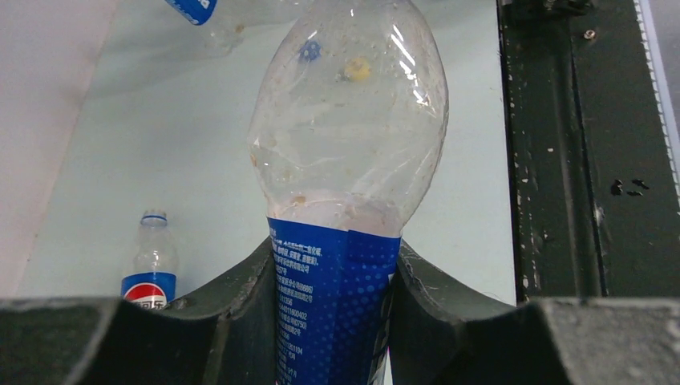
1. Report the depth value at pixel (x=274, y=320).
Seen from the camera, pixel (x=274, y=320) lies at a depth of 10.1cm.
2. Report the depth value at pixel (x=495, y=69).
Seen from the camera, pixel (x=495, y=69) lies at a depth of 37.6cm.
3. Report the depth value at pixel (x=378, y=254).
Seen from the camera, pixel (x=378, y=254) lies at a depth of 9.6cm.
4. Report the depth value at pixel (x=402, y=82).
Seen from the camera, pixel (x=402, y=82) lies at a depth of 9.5cm.
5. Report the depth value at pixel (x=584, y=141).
Seen from the camera, pixel (x=584, y=141) lies at a depth of 31.8cm.
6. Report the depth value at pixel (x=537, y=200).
Seen from the camera, pixel (x=537, y=200) lies at a depth of 31.9cm.
